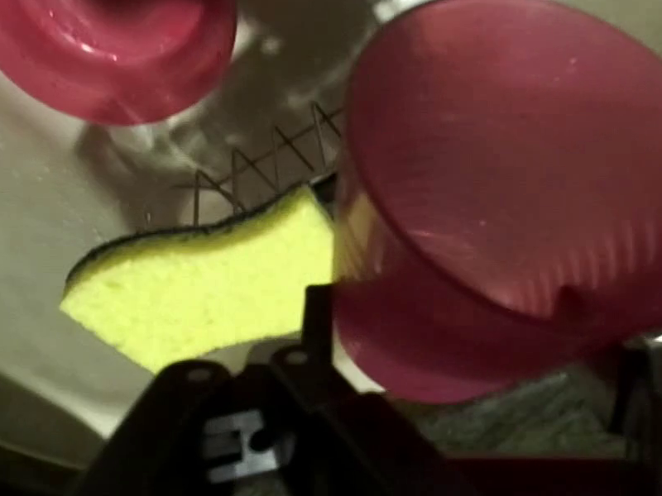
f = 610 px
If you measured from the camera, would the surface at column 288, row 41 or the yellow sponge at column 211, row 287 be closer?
yellow sponge at column 211, row 287
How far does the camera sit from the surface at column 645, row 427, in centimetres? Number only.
9.6
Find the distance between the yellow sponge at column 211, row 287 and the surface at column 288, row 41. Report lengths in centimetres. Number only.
16.3
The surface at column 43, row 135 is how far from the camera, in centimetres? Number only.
33.3
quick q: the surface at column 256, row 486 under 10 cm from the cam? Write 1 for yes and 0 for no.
0
